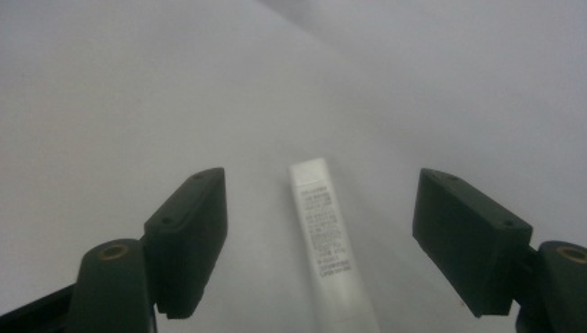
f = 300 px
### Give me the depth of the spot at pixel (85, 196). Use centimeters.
Its depth is about 17.2 centimeters.

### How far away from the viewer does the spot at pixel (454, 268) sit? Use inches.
The spot at pixel (454, 268) sits about 3.1 inches away.

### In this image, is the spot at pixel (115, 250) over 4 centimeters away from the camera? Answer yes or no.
Yes

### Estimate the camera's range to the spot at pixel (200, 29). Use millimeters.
Around 206 millimeters.

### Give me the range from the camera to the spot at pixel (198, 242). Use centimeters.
About 7.3 centimeters from the camera.

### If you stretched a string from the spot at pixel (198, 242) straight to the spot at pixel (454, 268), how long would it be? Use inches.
Approximately 2.6 inches.

